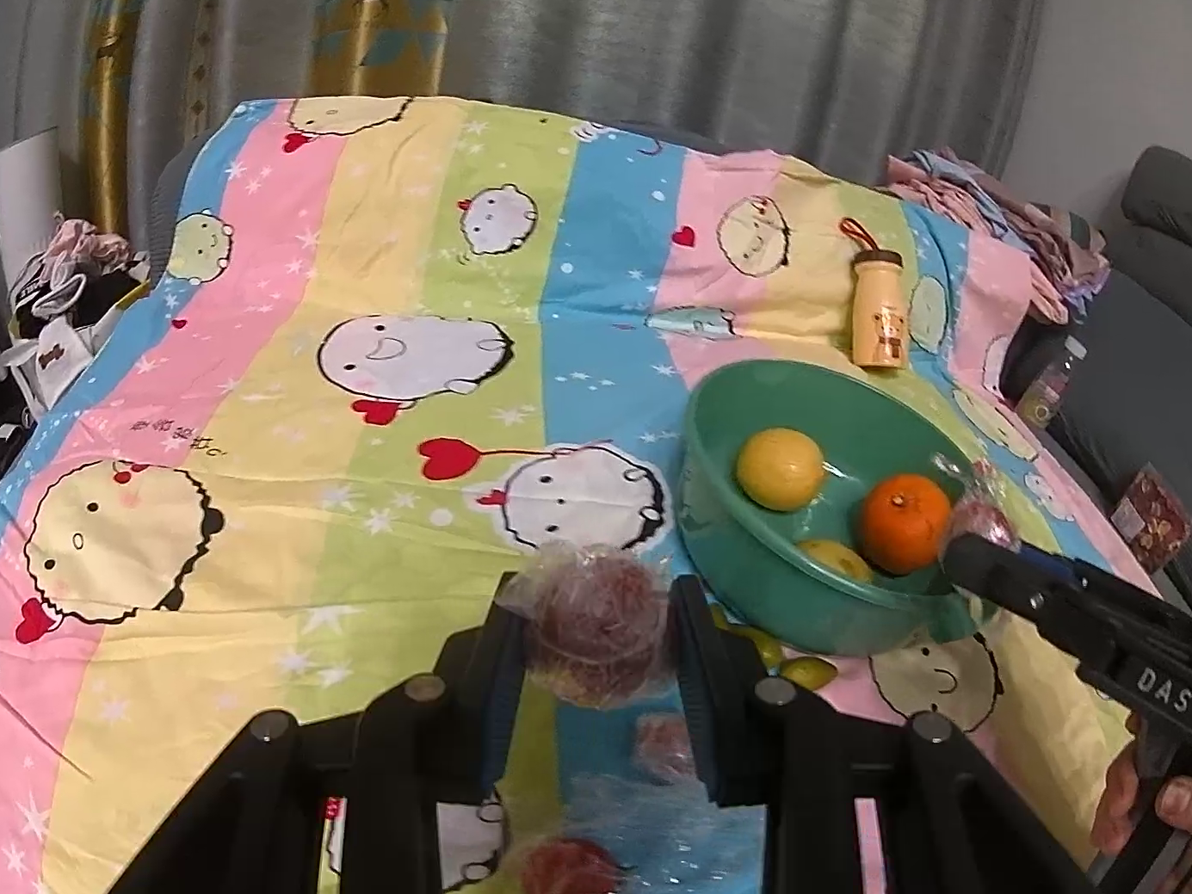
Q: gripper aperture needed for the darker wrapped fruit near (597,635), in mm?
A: Approx. 28 mm.
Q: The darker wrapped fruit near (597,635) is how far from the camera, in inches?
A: Approx. 3.8 in.
